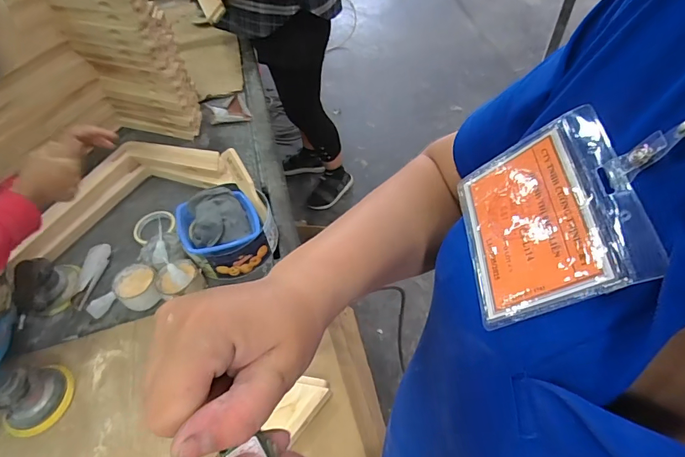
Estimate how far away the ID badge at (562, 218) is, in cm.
21.5
